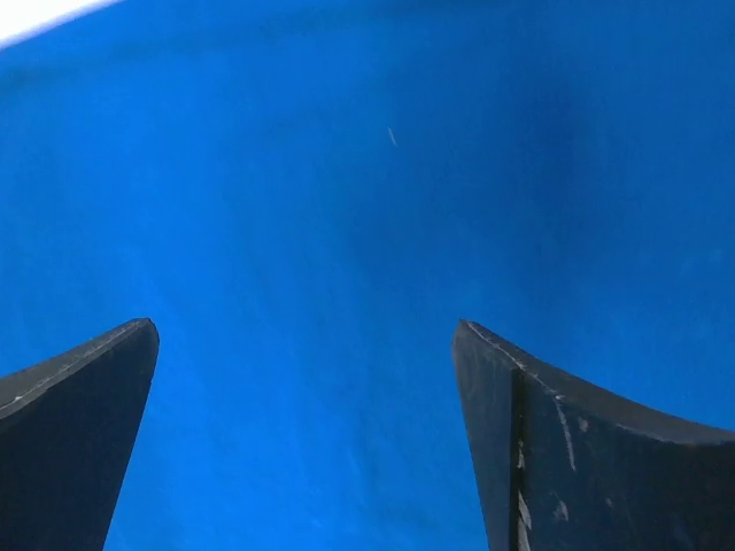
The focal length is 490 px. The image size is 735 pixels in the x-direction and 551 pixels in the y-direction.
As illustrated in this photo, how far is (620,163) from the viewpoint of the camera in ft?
0.582

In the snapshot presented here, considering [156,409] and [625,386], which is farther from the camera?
[156,409]

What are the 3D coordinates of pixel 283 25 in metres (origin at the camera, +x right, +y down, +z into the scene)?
(-0.037, -0.108, 0.209)

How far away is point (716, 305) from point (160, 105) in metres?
0.247

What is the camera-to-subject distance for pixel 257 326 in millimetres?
235

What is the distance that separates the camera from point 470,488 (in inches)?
8.39

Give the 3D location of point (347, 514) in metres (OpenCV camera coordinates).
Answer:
(-0.010, 0.115, 0.236)

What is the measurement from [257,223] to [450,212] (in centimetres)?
8.9

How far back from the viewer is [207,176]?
234 millimetres

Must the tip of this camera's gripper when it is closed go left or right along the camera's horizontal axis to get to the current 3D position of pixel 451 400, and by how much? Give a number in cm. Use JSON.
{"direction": "right", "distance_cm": 5.6}

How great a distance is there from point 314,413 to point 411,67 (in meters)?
0.157

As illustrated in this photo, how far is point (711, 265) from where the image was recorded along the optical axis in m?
0.174

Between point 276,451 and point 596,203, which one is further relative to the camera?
point 276,451

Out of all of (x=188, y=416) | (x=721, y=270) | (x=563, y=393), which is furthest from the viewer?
(x=188, y=416)

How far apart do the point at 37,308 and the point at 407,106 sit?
0.262 m

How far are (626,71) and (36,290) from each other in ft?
1.081

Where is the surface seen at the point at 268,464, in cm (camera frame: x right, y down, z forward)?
(-5.1, 9.6, 24.6)

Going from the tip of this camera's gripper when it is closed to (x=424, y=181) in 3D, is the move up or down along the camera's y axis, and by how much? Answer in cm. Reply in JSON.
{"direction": "up", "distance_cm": 5.5}

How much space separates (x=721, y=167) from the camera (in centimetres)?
16.9

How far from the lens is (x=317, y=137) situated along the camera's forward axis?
212mm

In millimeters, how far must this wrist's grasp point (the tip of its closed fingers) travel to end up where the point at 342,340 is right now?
75

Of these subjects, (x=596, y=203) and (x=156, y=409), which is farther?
(x=156, y=409)

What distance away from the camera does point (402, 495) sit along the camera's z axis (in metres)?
0.224

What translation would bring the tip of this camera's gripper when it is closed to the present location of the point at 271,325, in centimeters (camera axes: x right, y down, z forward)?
(-2.5, 0.7, 8.4)

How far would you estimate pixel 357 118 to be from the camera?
0.671ft

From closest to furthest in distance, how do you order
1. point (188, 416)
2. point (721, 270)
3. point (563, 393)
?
point (563, 393), point (721, 270), point (188, 416)

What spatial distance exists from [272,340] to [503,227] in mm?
116
